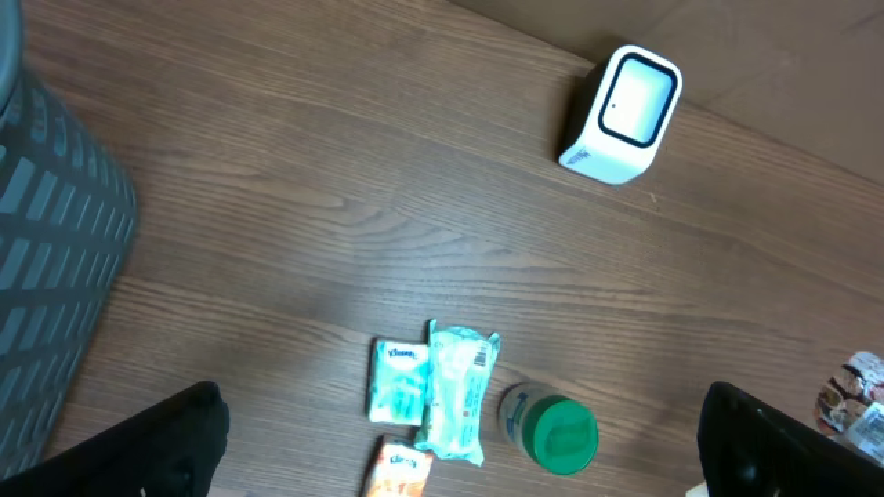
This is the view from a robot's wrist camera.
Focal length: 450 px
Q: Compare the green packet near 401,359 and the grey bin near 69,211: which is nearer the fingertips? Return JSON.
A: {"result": "grey bin"}
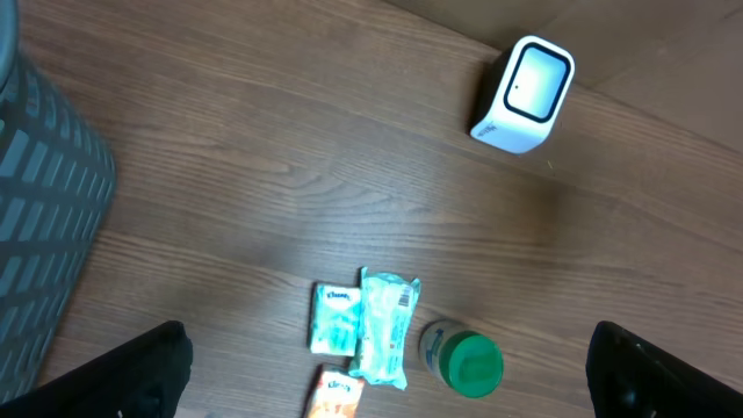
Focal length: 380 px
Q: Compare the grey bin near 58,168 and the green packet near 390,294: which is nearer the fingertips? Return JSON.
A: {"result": "grey bin"}
